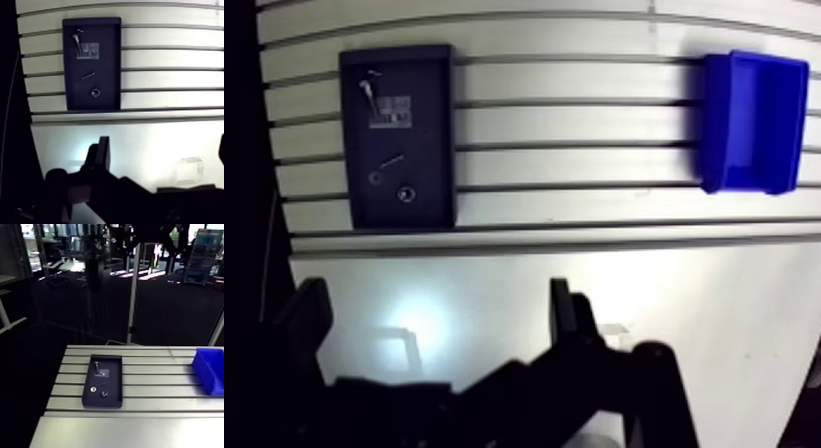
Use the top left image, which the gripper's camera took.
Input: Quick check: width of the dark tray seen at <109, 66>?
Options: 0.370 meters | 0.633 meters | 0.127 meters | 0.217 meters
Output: 0.127 meters
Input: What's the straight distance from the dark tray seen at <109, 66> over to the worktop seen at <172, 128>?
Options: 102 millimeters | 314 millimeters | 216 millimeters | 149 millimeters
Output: 216 millimeters
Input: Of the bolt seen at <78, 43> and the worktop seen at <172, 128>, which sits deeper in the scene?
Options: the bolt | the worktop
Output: the worktop
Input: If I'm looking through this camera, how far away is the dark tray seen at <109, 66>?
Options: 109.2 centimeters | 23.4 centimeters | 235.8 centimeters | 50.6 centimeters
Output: 50.6 centimeters
